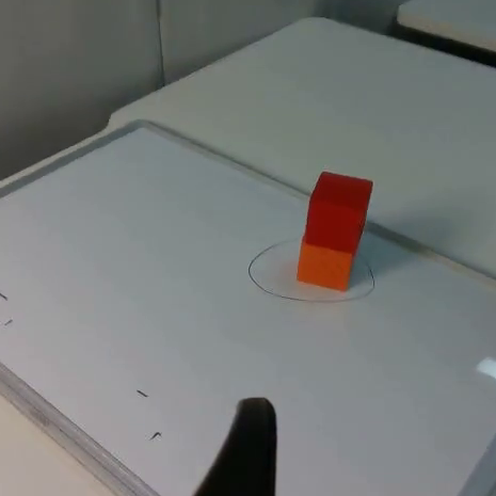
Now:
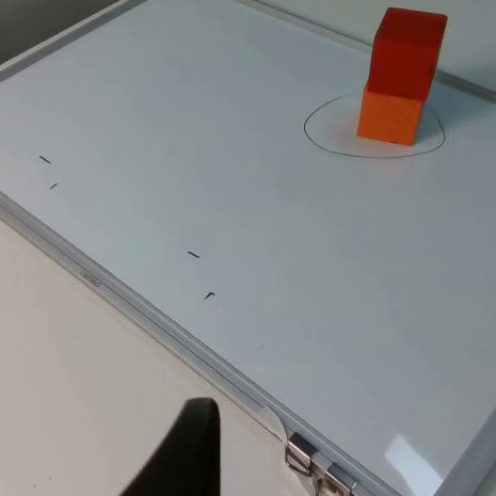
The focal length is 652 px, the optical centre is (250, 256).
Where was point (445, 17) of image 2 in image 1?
[370, 183]
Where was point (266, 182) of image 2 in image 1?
[212, 322]
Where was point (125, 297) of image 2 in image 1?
[71, 436]
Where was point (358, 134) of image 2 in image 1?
[298, 279]
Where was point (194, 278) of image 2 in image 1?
[140, 417]
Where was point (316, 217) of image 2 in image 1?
[257, 357]
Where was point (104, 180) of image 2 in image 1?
[57, 317]
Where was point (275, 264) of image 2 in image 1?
[218, 403]
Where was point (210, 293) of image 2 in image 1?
[156, 433]
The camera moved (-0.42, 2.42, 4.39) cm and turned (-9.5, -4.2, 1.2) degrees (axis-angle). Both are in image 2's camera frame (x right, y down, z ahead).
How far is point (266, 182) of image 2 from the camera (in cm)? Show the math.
In image 1: (212, 322)
Lens distortion: small
Without the rotation = (212, 322) rotated by (9.5, 4.2, -1.2) degrees = (260, 214)
Shift in y = 214 - 182 = 32 px
Pixels from centre = 214 - 256 = -42 px
Depth = (focal length · move down - pixels from centre · move ahead) / shift = (652 · 2.42 - (-42) · 4.39) / 32 = (1577.84 - (-184.38)) / 32 = 1762.22 / 32 = 55.1 cm
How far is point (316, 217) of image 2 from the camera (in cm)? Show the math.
In image 1: (257, 357)
Lens distortion: small
Without the rotation = (257, 357) rotated by (9.5, 4.2, -1.2) degrees = (306, 248)
Shift in y = 248 - 217 = 31 px
Pixels from centre = 248 - 256 = -8 px
Depth = (focal length · move down - pixels from centre · move ahead) / shift = (652 · 2.42 - (-8) · 4.39) / 31 = (1577.84 - (-35.12)) / 31 = 1612.96 / 31 = 52.0 cm
